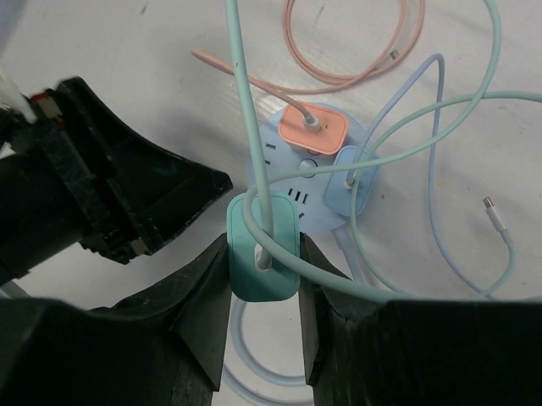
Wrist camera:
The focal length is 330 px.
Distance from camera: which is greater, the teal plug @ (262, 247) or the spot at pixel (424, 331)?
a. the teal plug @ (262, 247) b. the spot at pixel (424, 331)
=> a. the teal plug @ (262, 247)
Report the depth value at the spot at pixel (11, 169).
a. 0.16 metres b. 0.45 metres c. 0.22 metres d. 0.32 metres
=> a. 0.16 metres
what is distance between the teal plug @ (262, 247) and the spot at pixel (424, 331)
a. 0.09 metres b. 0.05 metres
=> a. 0.09 metres
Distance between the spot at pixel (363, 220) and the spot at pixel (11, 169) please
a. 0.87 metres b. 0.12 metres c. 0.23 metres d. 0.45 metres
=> c. 0.23 metres
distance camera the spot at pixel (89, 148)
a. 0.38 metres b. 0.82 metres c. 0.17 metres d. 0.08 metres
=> c. 0.17 metres
